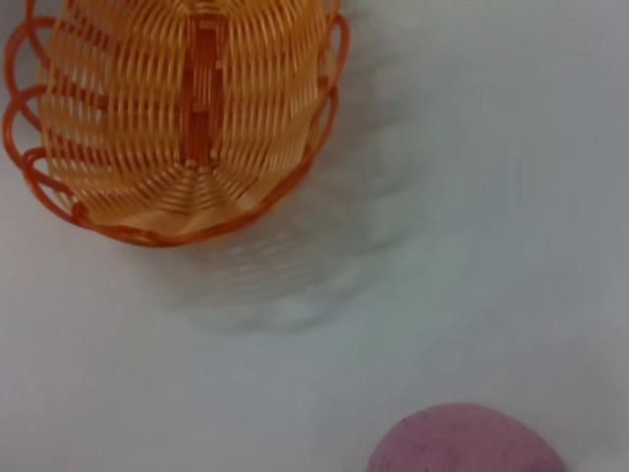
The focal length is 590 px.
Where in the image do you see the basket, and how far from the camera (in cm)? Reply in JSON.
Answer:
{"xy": [188, 109], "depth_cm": 25.7}

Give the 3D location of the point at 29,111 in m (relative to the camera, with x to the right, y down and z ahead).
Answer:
(-0.108, -0.047, 0.223)

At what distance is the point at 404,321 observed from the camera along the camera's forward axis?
225mm

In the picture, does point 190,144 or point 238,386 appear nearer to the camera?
point 238,386

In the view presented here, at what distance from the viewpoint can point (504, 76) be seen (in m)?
0.264

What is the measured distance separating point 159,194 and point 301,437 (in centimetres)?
10.7

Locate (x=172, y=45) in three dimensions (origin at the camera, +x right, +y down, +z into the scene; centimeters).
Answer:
(-6.6, -8.5, 26.7)

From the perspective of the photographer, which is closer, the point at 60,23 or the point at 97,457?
the point at 97,457

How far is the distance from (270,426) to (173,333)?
0.167 ft

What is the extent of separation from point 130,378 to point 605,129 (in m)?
0.216

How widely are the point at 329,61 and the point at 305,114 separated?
0.023m

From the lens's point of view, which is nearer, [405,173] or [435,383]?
[435,383]

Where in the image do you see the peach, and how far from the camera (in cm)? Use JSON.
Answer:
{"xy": [462, 441], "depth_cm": 17.4}

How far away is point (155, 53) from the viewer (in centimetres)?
26.6

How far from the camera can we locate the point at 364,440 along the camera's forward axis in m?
0.209

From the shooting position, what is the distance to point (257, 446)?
0.210 metres

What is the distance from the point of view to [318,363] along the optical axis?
220mm

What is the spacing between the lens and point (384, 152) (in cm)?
25.2

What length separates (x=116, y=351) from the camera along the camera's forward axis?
0.225 m
